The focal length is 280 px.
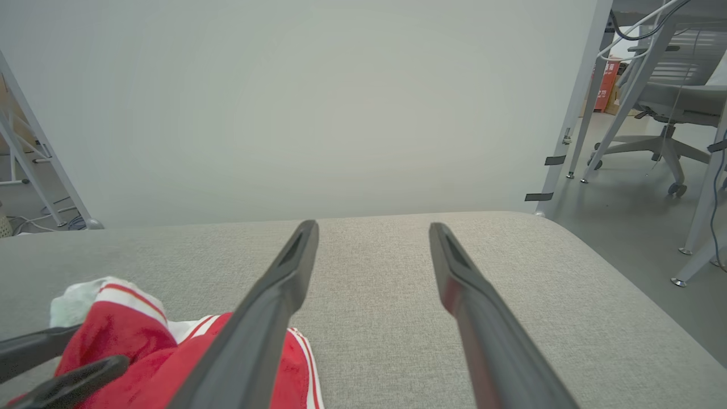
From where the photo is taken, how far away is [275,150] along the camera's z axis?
2.027 ft

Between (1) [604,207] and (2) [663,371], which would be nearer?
(2) [663,371]

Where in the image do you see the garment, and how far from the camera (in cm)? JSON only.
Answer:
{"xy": [142, 352], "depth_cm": 15.9}

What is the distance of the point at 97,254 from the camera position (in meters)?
0.38

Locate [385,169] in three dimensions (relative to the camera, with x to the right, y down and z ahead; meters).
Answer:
(0.052, -0.078, 0.637)

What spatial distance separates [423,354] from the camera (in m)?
0.24

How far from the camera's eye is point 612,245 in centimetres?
111.6

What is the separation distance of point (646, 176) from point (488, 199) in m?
1.73

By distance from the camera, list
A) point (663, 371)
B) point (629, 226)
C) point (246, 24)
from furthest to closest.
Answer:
point (629, 226), point (246, 24), point (663, 371)

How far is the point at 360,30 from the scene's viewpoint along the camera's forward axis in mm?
503

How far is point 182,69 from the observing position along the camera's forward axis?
0.54 metres

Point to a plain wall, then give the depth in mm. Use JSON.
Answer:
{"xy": [284, 113], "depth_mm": 578}

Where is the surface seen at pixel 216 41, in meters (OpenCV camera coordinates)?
(-0.274, -0.305, 0.512)

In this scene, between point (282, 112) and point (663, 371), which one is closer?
point (663, 371)

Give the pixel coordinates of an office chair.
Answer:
(665, 113)

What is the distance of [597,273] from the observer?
33.0 centimetres

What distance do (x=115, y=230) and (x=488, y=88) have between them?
0.72 m

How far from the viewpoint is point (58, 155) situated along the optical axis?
63.4 cm

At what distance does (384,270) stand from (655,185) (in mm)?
2045

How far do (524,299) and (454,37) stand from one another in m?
0.46
